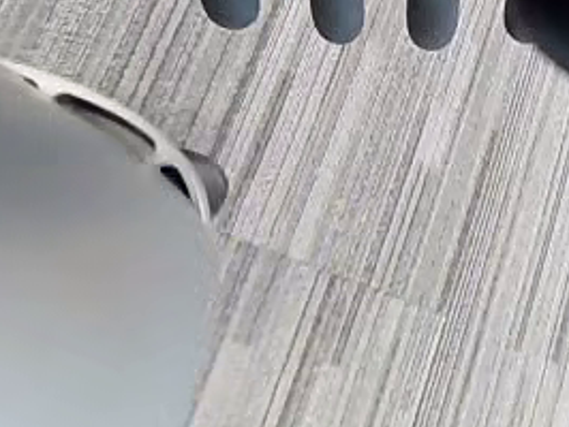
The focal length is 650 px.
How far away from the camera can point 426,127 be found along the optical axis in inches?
29.22

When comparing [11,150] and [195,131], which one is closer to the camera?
[11,150]

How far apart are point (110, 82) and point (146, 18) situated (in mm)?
69

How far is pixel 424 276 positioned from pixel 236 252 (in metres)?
0.227

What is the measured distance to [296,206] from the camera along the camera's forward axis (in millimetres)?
685

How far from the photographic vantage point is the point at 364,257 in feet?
2.359

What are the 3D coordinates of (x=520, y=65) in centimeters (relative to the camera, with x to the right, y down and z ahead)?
(30.6, -19.3, 79.5)

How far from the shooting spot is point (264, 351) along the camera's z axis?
2.235 ft

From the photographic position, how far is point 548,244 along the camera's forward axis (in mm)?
826

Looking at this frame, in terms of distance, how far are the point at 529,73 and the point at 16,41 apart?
1.905 ft

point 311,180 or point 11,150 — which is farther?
point 311,180

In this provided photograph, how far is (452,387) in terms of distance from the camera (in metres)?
0.772

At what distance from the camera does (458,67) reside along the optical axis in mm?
757

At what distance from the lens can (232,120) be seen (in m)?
0.656

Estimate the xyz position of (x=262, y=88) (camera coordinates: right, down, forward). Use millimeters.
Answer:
(-21, -127, 666)

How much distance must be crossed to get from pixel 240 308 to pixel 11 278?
1.850 feet

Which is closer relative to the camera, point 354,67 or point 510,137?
point 354,67

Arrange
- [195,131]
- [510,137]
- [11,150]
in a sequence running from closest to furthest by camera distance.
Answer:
[11,150] < [195,131] < [510,137]

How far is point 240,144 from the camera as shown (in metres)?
0.660

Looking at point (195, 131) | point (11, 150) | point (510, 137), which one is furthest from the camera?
point (510, 137)

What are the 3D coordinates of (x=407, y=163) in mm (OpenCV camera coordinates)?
(141, -58, 735)

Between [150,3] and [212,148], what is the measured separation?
0.145m
